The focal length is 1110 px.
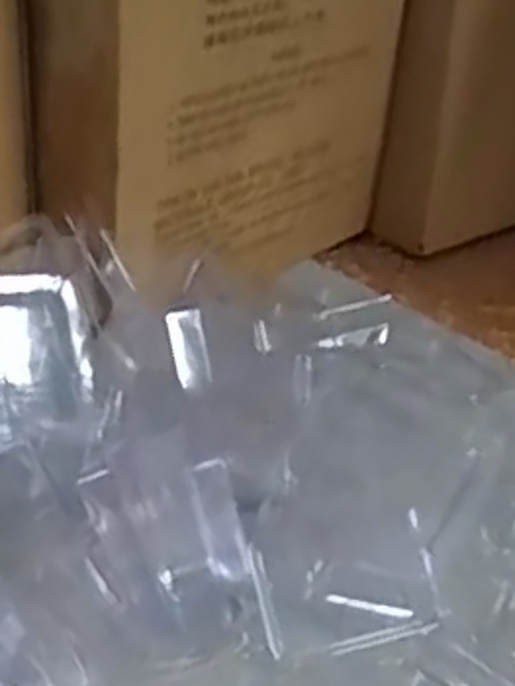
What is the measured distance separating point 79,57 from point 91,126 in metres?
0.039

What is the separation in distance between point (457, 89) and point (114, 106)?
30.7 cm

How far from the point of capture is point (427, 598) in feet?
1.704

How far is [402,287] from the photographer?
2.828 feet

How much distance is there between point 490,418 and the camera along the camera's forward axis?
0.657 metres

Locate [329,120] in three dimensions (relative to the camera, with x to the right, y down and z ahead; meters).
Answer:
(0.051, -0.156, 0.783)

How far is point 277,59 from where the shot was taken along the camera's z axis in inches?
28.08

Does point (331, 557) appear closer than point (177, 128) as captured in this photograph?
Yes

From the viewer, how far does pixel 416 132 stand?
837 millimetres

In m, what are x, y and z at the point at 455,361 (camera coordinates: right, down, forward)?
(0.125, 0.012, 0.704)

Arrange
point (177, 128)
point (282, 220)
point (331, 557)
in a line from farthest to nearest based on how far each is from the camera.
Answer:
point (282, 220)
point (177, 128)
point (331, 557)

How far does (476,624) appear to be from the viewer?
0.511 meters

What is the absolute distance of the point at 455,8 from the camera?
792 mm

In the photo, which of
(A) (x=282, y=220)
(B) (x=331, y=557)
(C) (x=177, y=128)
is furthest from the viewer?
(A) (x=282, y=220)

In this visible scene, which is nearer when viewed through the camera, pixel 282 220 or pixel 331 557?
pixel 331 557

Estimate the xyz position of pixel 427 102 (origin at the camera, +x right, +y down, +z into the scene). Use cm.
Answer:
(12.6, -17.8, 82.9)

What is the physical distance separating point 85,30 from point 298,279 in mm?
257

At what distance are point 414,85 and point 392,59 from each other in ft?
0.093

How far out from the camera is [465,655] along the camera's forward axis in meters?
0.496

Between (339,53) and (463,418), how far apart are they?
0.898 ft

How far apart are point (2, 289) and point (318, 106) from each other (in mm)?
272

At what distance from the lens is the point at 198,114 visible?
0.671m

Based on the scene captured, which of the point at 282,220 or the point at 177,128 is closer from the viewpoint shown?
the point at 177,128
